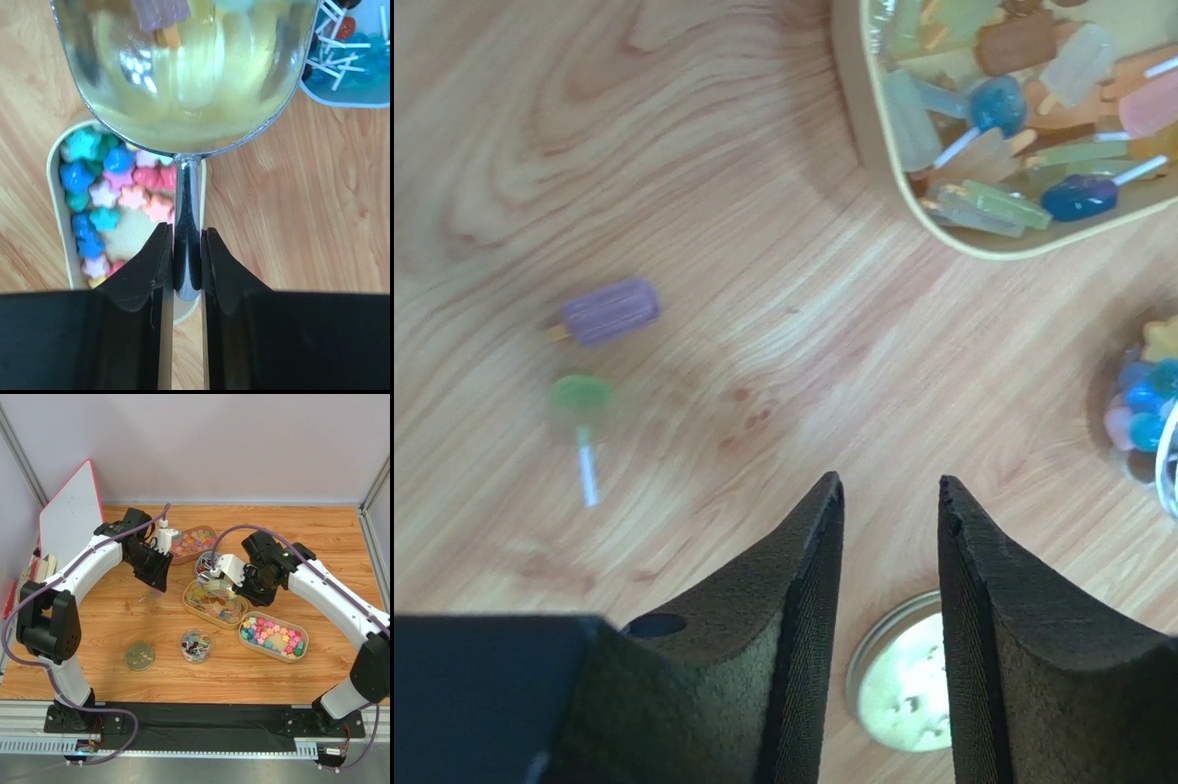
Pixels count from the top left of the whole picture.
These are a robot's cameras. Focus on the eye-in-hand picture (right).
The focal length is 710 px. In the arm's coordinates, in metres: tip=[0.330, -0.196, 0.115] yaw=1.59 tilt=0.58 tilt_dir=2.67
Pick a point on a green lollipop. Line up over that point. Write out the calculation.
Green lollipop: pixel (579, 406)
Spot straight below the gripper: (801, 347)
Error right in the picture ≈ -0.073 m
Error up in the picture ≈ -0.014 m
Picture right, in the arm's axes = (cos(yaw), sin(yaw)) = (cos(1.59), sin(1.59)) = (-0.019, 1.000)
Picture up, in the arm's axes = (-sin(yaw), cos(yaw)) = (-1.000, -0.019)
Move = error right × picture right + error up × picture up = -0.073 × (-0.019, 1.000) + (-0.014) × (-1.000, -0.019) = (0.015, -0.073) m
New position = tip + move = (0.330, -0.196) + (0.015, -0.073) = (0.345, -0.269) m
Length of the move = √(0.015² + (-0.073)²) = 0.075 m
Lined up before moving (within 0.02 m)? 0.075 ≥ 0.02, so no
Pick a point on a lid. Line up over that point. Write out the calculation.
Lid: pixel (908, 686)
Spot straight below the gripper: (801, 347)
Error right in the picture ≈ 0.040 m
Error up in the picture ≈ -0.155 m
Picture right, in the arm's axes = (cos(yaw), sin(yaw)) = (cos(1.59), sin(1.59)) = (-0.019, 1.000)
Picture up, in the arm's axes = (-sin(yaw), cos(yaw)) = (-1.000, -0.019)
Move = error right × picture right + error up × picture up = 0.040 × (-0.019, 1.000) + (-0.155) × (-1.000, -0.019) = (0.154, 0.043) m
New position = tip + move = (0.330, -0.196) + (0.154, 0.043) = (0.484, -0.153) m
Length of the move = √(0.154² + 0.043²) = 0.160 m
Lined up before moving (within 0.02 m)? 0.160 ≥ 0.02, so no
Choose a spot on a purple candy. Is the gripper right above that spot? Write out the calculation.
Purple candy: pixel (609, 310)
Spot straight below the gripper: (801, 347)
Error right in the picture ≈ -0.060 m
Error up in the picture ≈ 0.018 m
Picture right, in the arm's axes = (cos(yaw), sin(yaw)) = (cos(1.59), sin(1.59)) = (-0.019, 1.000)
Picture up, in the arm's axes = (-sin(yaw), cos(yaw)) = (-1.000, -0.019)
Move = error right × picture right + error up × picture up = -0.060 × (-0.019, 1.000) + 0.018 × (-1.000, -0.019) = (-0.017, -0.060) m
New position = tip + move = (0.330, -0.196) + (-0.017, -0.060) = (0.313, -0.256) m
Length of the move = √((-0.017)² + (-0.060)²) = 0.062 m
Lined up (within 0.02 m)? 0.062 ≥ 0.02, so no
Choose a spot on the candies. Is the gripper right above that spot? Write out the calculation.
Candies: pixel (1078, 201)
Spot straight below the gripper: (801, 347)
Error right in the picture ≈ 0.084 m
Error up in the picture ≈ 0.049 m
Picture right, in the arm's axes = (cos(yaw), sin(yaw)) = (cos(1.59), sin(1.59)) = (-0.019, 1.000)
Picture up, in the arm's axes = (-sin(yaw), cos(yaw)) = (-1.000, -0.019)
Move = error right × picture right + error up × picture up = 0.084 × (-0.019, 1.000) + 0.049 × (-1.000, -0.019) = (-0.051, 0.083) m
New position = tip + move = (0.330, -0.196) + (-0.051, 0.083) = (0.279, -0.113) m
Length of the move = √((-0.051)² + 0.083²) = 0.097 m
Lined up (within 0.02 m)? 0.097 ≥ 0.02, so no
